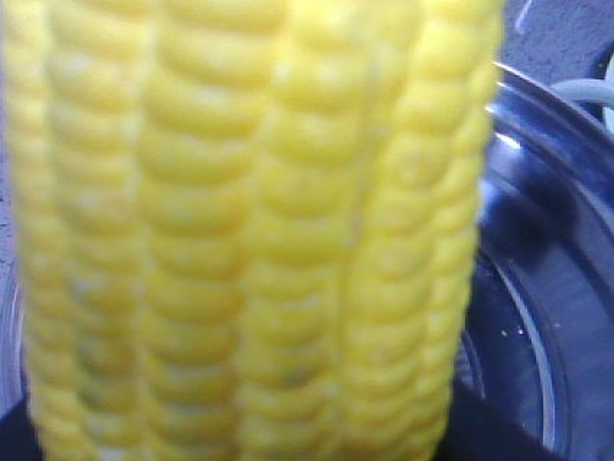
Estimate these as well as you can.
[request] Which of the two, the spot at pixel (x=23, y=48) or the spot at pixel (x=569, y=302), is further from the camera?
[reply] the spot at pixel (x=569, y=302)
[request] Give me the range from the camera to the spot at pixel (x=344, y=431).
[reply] 7.8 cm
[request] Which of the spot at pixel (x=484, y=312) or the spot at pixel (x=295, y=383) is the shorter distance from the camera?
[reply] the spot at pixel (x=295, y=383)
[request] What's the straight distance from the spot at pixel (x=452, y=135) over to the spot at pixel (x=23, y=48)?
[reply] 4.1 cm
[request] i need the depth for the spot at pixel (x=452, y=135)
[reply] 7.1 cm
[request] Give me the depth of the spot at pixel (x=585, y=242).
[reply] 28.6 cm
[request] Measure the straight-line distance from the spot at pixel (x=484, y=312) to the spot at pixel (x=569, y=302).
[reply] 3.9 cm
